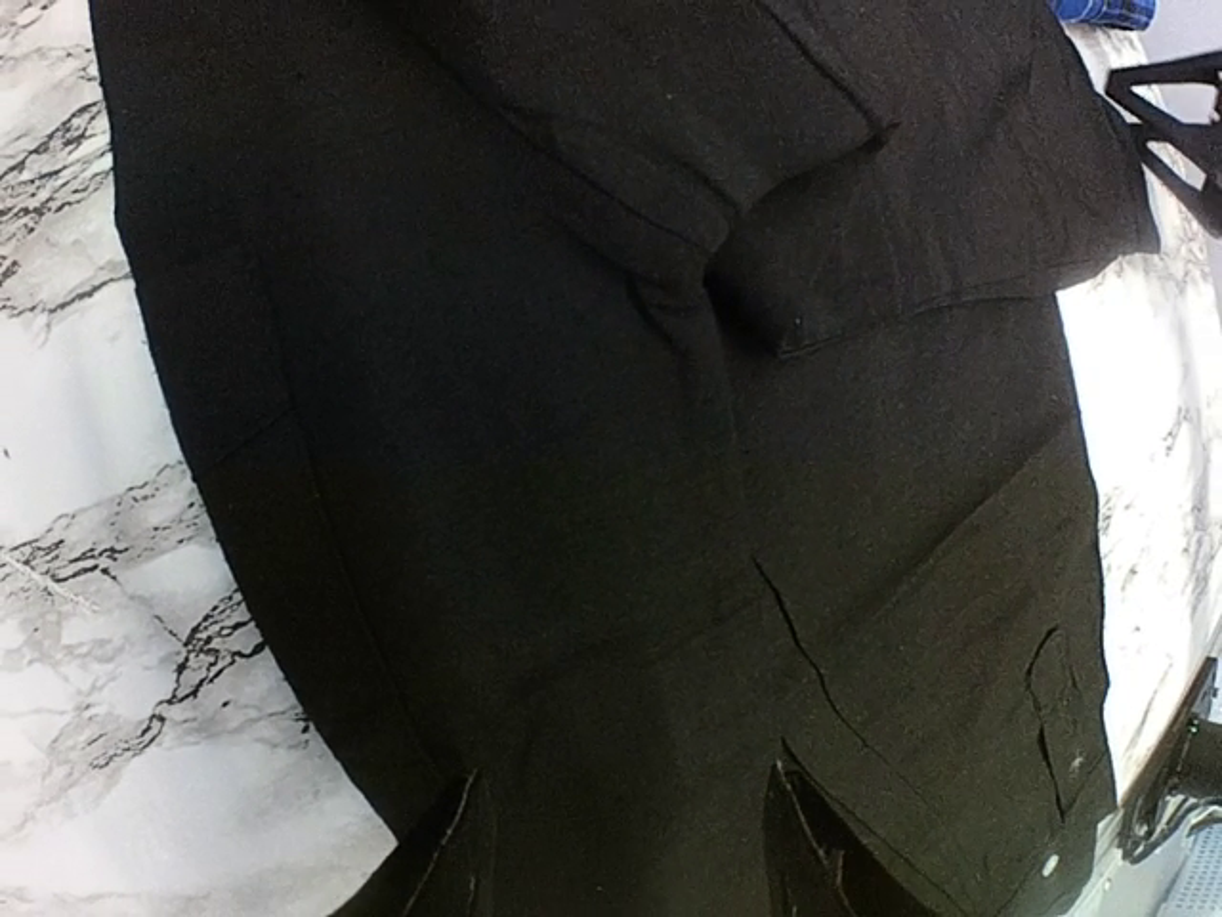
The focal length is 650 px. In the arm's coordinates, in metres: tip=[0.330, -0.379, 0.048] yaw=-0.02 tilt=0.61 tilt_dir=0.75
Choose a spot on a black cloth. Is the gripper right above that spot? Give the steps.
Black cloth: pixel (608, 344)
Where the gripper would land: (557, 733)
Gap right in the image ≈ 0.011 m
Gap up in the image ≈ 0.077 m
Image right, in the arm's axes = (cos(yaw), sin(yaw)) = (cos(-0.02), sin(-0.02)) = (1.000, -0.020)
Image up, in the arm's axes = (-sin(yaw), cos(yaw)) = (0.020, 1.000)
Move = gap right * image right + gap up * image up = 0.011 * (1.000, -0.020) + 0.077 * (0.020, 1.000) = (0.013, 0.077) m
Target = tip + move = (0.330, -0.379) + (0.013, 0.077) = (0.343, -0.302) m
Length of the move = sqrt(0.013^2 + 0.077^2) = 0.078 m
Lined up (within 0.02 m)? 0.078 >= 0.02, so no
